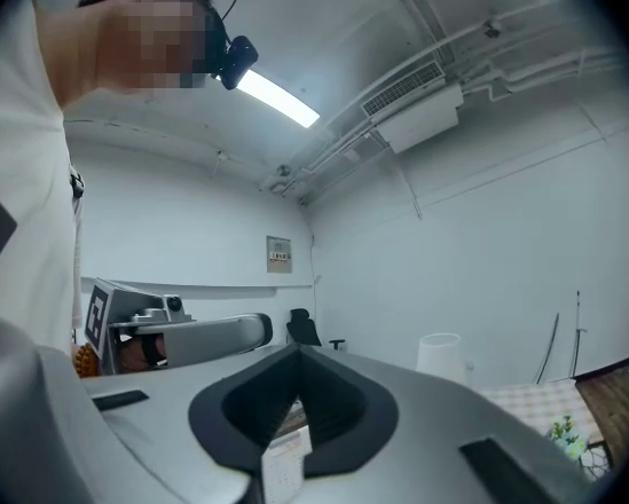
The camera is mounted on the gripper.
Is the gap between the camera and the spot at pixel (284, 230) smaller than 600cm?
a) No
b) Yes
b
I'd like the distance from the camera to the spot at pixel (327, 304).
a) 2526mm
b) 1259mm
a
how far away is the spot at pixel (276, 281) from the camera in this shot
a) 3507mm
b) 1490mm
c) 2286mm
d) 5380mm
c
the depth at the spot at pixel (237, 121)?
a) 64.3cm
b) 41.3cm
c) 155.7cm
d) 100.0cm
c
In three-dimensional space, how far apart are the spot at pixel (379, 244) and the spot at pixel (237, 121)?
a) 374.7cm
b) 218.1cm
b
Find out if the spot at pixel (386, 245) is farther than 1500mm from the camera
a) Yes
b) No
a
